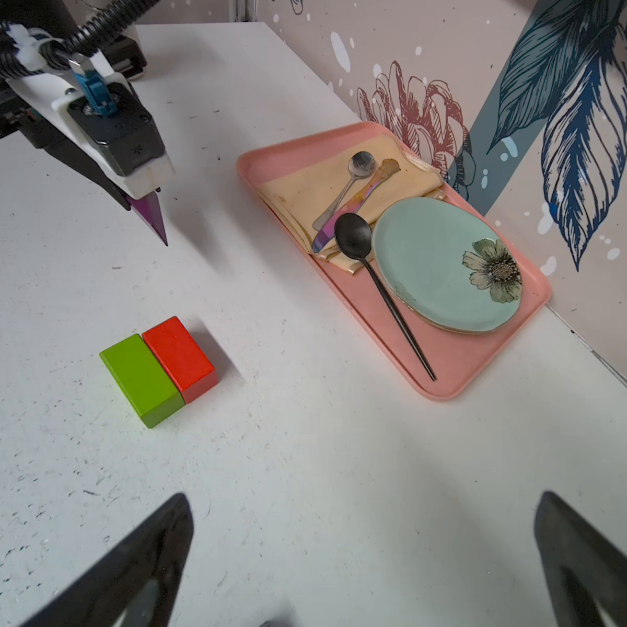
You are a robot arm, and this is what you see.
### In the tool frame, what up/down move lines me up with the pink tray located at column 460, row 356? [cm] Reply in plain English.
For the arm to point straight at the pink tray located at column 460, row 356, its up/down shift in the tool frame is 12.7 cm down.

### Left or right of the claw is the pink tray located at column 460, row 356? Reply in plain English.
It's right for the pink tray located at column 460, row 356.

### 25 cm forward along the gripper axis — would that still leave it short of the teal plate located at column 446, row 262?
yes

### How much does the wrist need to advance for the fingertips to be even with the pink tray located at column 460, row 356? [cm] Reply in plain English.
26.4 cm.

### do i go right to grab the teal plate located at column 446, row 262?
yes

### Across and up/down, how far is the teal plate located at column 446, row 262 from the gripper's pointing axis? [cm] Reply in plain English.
It's 9.9 cm to the right and 6.2 cm down.

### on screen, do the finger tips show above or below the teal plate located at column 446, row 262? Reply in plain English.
In the 2D image, the finger tips are below the teal plate located at column 446, row 262.

